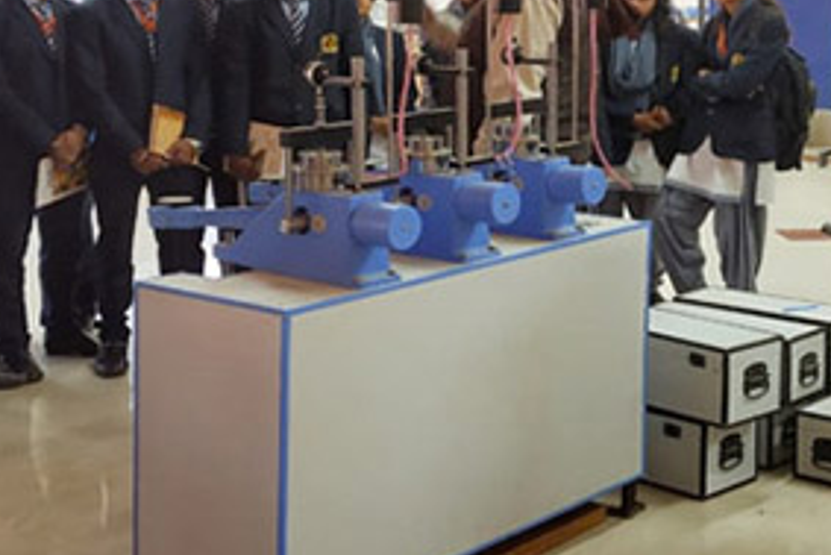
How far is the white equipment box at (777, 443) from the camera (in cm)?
371.9
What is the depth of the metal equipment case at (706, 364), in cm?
351.6
